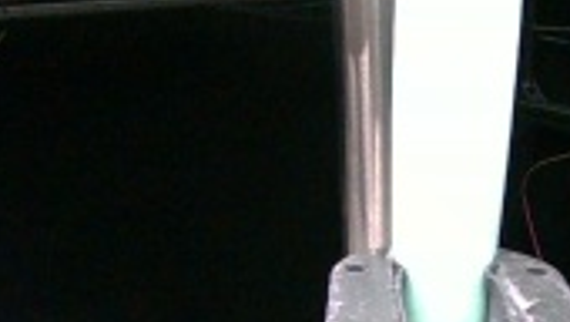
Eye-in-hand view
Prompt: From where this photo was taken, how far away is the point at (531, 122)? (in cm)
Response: 138.5cm or so.

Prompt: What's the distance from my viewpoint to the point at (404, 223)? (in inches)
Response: Its depth is about 3.7in.

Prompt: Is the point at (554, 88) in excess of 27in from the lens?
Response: Yes.

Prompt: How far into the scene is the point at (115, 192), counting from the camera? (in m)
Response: About 1.130m.

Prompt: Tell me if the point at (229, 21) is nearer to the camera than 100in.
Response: Yes.

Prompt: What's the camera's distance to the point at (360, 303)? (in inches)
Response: 3.3in.

